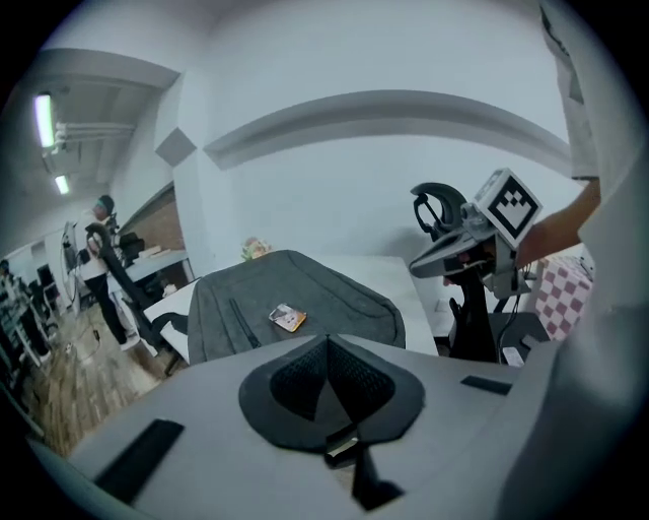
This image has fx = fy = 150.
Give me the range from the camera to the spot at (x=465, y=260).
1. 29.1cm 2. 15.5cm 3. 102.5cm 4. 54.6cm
2
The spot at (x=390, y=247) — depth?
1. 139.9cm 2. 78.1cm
2
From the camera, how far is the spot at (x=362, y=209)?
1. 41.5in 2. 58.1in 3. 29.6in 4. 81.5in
3
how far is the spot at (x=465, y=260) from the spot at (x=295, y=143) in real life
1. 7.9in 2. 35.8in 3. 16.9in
2
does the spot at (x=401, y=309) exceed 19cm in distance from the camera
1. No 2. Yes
2
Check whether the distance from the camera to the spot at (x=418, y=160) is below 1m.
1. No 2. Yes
2
